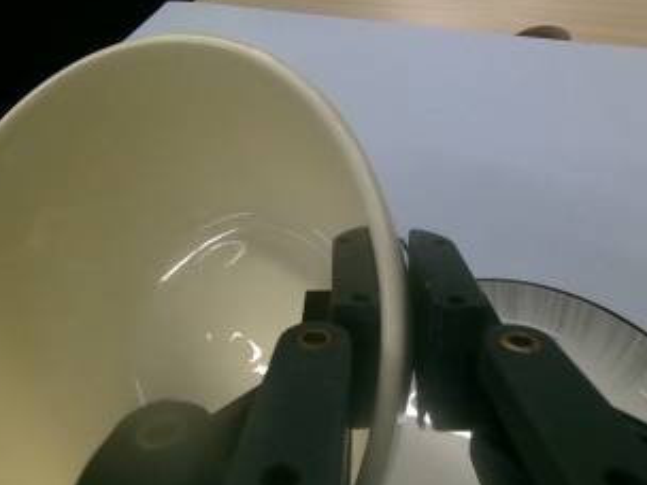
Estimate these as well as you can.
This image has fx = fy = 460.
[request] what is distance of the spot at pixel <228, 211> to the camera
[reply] Looks like 14.9 cm.
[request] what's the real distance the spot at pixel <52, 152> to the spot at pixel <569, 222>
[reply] Roughly 23.7 cm in a straight line.
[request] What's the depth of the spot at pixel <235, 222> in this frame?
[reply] I'd say 14.8 cm.
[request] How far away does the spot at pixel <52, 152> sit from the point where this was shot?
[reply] Approximately 14.3 cm.
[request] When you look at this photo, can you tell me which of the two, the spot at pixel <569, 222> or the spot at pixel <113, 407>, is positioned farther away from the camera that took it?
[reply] The spot at pixel <569, 222> is the more distant one.
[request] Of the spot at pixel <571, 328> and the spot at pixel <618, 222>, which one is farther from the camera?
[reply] Probably the spot at pixel <618, 222>.
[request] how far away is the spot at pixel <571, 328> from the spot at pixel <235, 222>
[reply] I'd say 14.9 cm.
